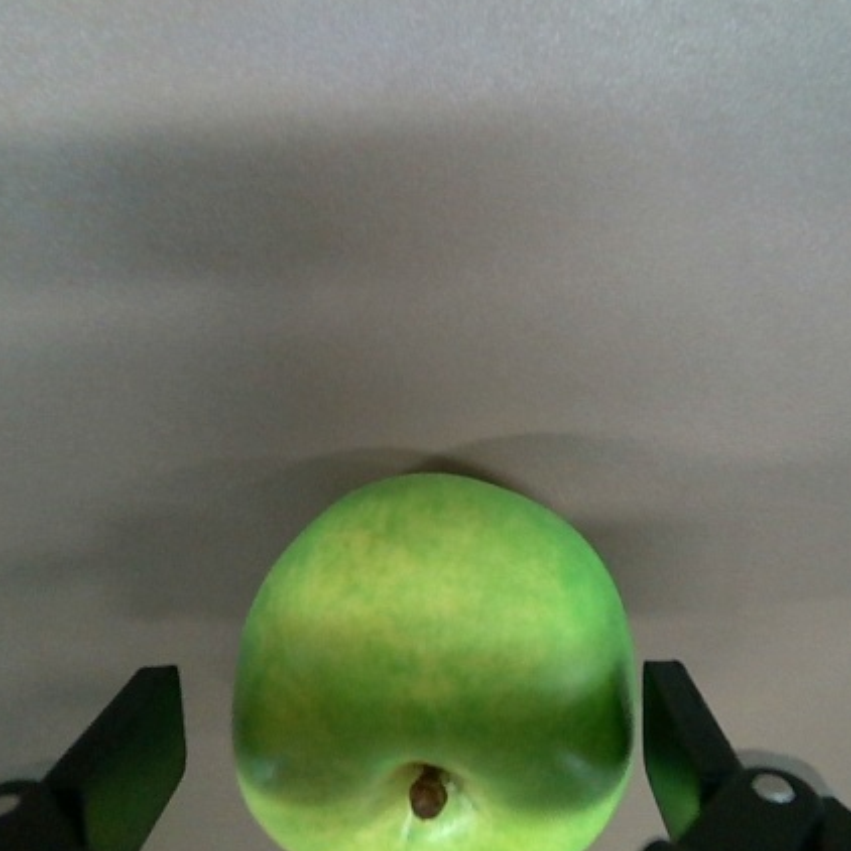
does the green apple at (440, 684) fall within 0.9 in of gripper tips -> Nope
